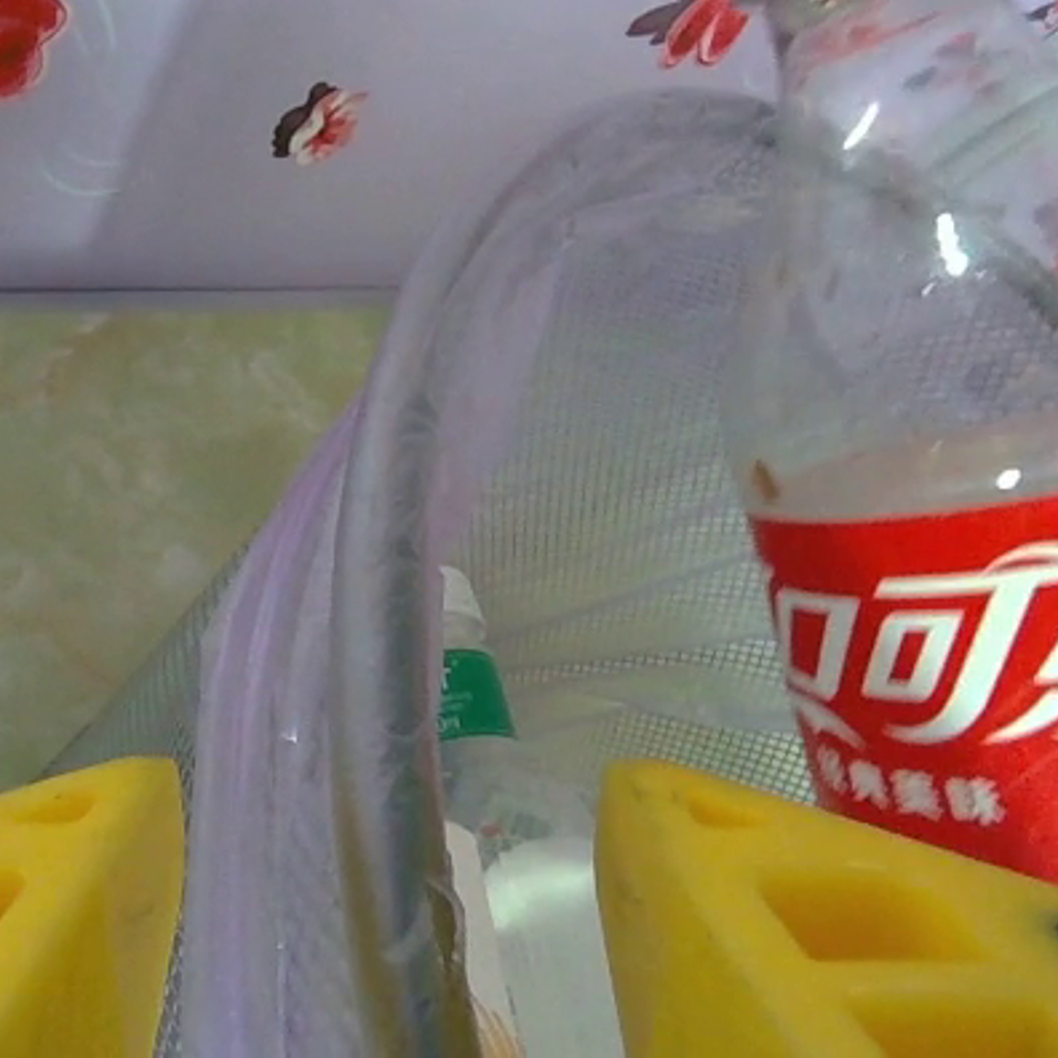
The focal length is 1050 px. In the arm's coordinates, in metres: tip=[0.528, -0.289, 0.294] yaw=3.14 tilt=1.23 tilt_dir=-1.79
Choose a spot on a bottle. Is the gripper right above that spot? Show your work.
Bottle: at (522, 832)
Where the gripper would land: (388, 744)
Gap right in the image ≈ 0.154 m
Gap up in the image ≈ 0.059 m (measured in the arm's xy plane; from this camera angle, the point appears below the landing spot)
Image right, in the arm's axes = (cos(yaw), sin(yaw)) = (cos(3.14), sin(3.14)) = (-1.000, 0.002)
Image up, in the arm's axes = (-sin(yaw), cos(yaw)) = (-0.002, -1.000)
Move = gap right × image right + gap up × image up = 0.154 × (-1.000, 0.002) + 0.059 × (-0.002, -1.000) = (-0.154, -0.059) m
Goal = tip + move = (0.528, -0.289) + (-0.154, -0.059) = (0.374, -0.348) m
Distance to move = √((-0.154)² + (-0.059)²) = 0.165 m
Lined up (within 0.02 m)? 0.165 ≥ 0.02, so no
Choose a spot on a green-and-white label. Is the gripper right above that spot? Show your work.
Green-and-white label: at (474, 703)
Where the gripper would land: (388, 744)
Gap right in the image ≈ 0.128 m
Gap up in the image ≈ 0.088 m
Image right, in the arm's axes = (cos(yaw), sin(yaw)) = (cos(3.14), sin(3.14)) = (-1.000, 0.002)
Image up, in the arm's axes = (-sin(yaw), cos(yaw)) = (-0.002, -1.000)
Move = gap right × image right + gap up × image up = 0.128 × (-1.000, 0.002) + 0.088 × (-0.002, -1.000) = (-0.128, -0.088) m
Goal = tip + move = (0.528, -0.289) + (-0.128, -0.088) = (0.400, -0.377) m
Distance to move = √((-0.128)² + (-0.088)²) = 0.155 m
Lined up (within 0.02 m)? 0.155 ≥ 0.02, so no
